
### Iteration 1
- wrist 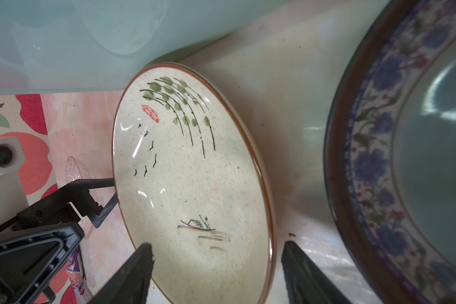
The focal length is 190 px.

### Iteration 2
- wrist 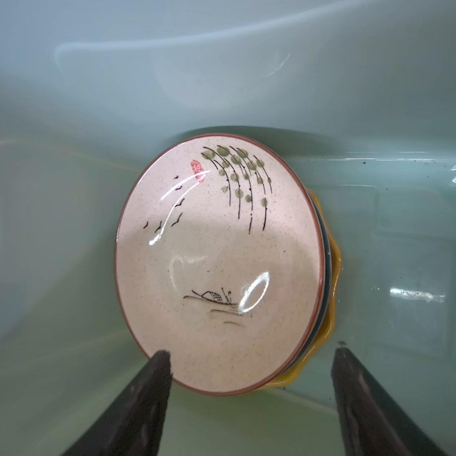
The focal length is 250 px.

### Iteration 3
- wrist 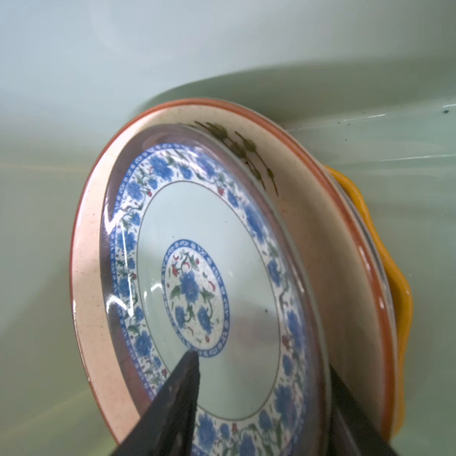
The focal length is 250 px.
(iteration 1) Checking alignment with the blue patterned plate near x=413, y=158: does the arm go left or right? Right
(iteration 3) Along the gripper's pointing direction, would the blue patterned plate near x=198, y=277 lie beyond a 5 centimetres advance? No
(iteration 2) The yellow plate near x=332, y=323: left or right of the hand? Right
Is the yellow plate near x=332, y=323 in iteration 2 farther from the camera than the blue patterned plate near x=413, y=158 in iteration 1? Yes
